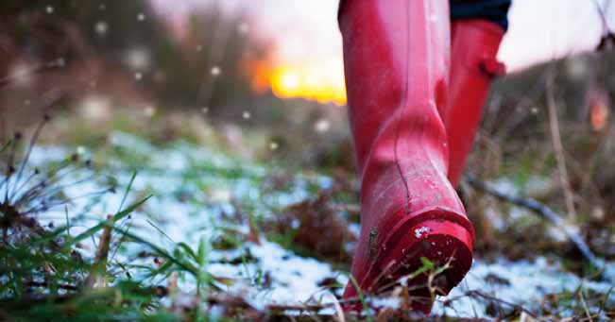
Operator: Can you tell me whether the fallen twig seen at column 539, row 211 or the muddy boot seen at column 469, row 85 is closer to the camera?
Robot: the muddy boot
